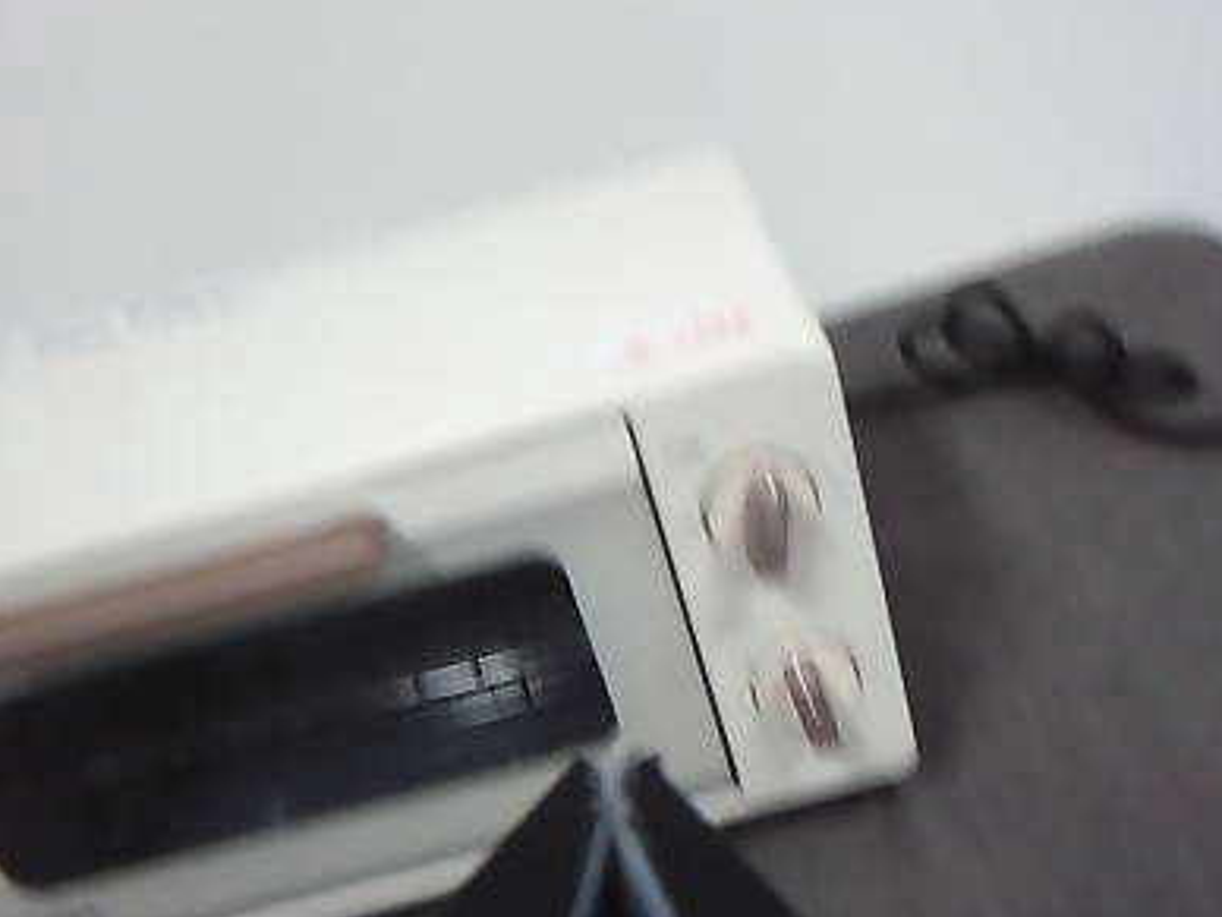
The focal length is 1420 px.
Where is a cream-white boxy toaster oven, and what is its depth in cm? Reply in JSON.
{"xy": [196, 622], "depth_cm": 42.2}
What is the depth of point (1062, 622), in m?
0.604
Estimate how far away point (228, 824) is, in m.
0.503
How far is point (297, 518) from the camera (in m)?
0.430
